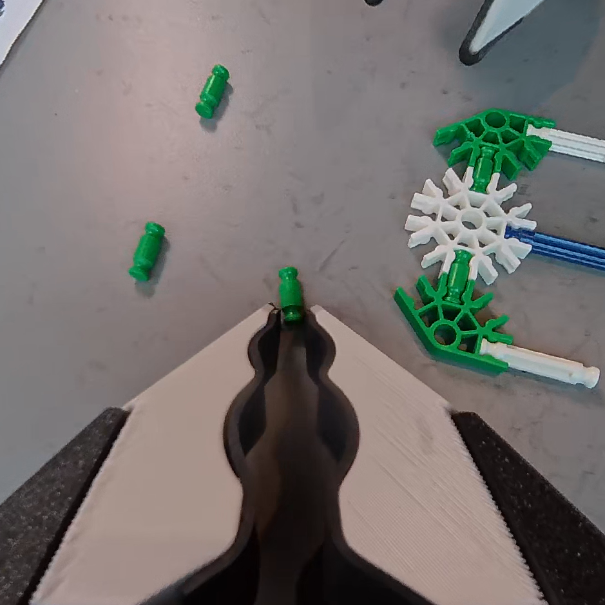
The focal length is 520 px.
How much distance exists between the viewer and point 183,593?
0.06 meters

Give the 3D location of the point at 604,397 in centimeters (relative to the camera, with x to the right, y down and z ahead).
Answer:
(8.6, 2.8, 14.5)

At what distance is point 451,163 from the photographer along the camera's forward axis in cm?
17.5

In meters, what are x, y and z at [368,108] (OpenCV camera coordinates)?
(0.023, -0.063, 0.186)

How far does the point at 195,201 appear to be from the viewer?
0.17 m

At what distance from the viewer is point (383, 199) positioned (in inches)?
6.77

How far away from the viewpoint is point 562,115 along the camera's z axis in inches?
7.22

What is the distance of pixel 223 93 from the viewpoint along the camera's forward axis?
7.44 inches

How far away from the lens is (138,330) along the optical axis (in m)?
0.15

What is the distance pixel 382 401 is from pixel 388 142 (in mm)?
109

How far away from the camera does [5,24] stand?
202 millimetres

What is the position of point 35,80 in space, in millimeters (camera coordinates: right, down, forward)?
(-92, -75, 192)

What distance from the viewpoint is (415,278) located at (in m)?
0.16
